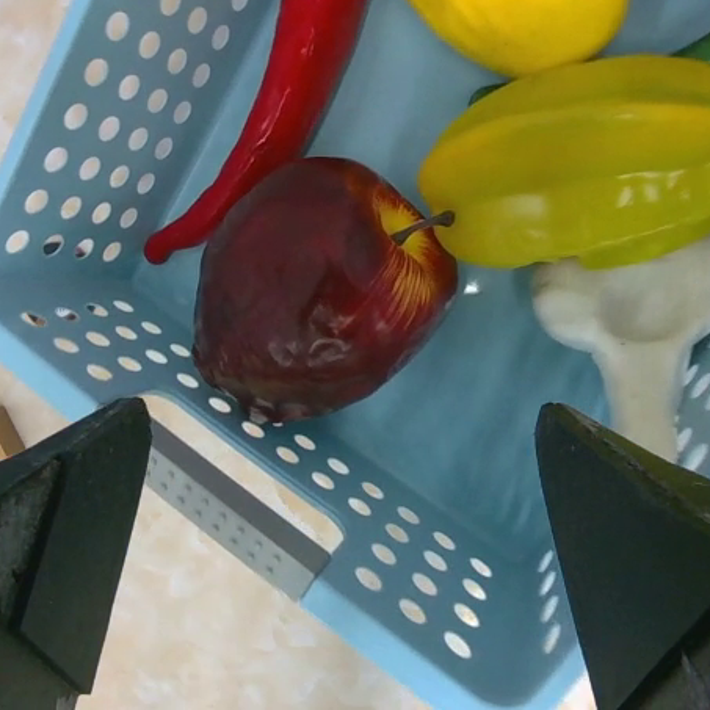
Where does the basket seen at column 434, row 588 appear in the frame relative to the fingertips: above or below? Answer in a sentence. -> The basket seen at column 434, row 588 appears below the fingertips in the frame.
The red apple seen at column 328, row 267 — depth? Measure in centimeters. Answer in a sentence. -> The depth is 18.6 centimetres.
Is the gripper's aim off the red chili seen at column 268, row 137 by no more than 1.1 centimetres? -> No.
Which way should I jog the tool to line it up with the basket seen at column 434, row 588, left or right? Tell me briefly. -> Right, I think.
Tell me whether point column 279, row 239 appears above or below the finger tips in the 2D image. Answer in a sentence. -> In the 2D image, point column 279, row 239 is above the finger tips.
